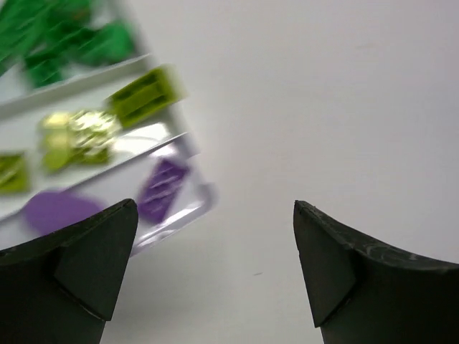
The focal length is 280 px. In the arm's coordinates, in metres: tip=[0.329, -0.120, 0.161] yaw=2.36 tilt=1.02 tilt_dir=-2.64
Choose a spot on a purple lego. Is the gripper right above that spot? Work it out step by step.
Purple lego: pixel (165, 183)
Where the gripper would land: (161, 201)
Error right in the image ≈ 0.004 m
Error up in the image ≈ 0.018 m
Image right, in the arm's axes = (cos(yaw), sin(yaw)) = (cos(2.36), sin(2.36)) = (-0.710, 0.704)
Image up, in the arm's axes = (-sin(yaw), cos(yaw)) = (-0.704, -0.710)
Move = error right × image right + error up × image up = 0.004 × (-0.710, 0.704) + 0.018 × (-0.704, -0.710) = (-0.016, -0.010) m
New position = tip + move = (0.329, -0.120) + (-0.016, -0.010) = (0.313, -0.130) m
Length of the move = √((-0.016)² + (-0.010)²) = 0.019 m
Lined up (within 0.02 m)? 0.019 < 0.02, so yes
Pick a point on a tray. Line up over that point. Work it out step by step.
Tray: pixel (24, 105)
Where the gripper would land: (161, 201)
Error right in the image ≈ -0.116 m
Error up in the image ≈ 0.082 m
Image right, in the arm's axes = (cos(yaw), sin(yaw)) = (cos(2.36), sin(2.36)) = (-0.710, 0.704)
Image up, in the arm's axes = (-sin(yaw), cos(yaw)) = (-0.704, -0.710)
Move = error right × image right + error up × image up = -0.116 × (-0.710, 0.704) + 0.082 × (-0.704, -0.710) = (0.025, -0.140) m
New position = tip + move = (0.329, -0.120) + (0.025, -0.140) = (0.354, -0.260) m
Length of the move = √(0.025² + (-0.140)²) = 0.142 m
Lined up before moving (within 0.02 m)? 0.142 ≥ 0.02, so no
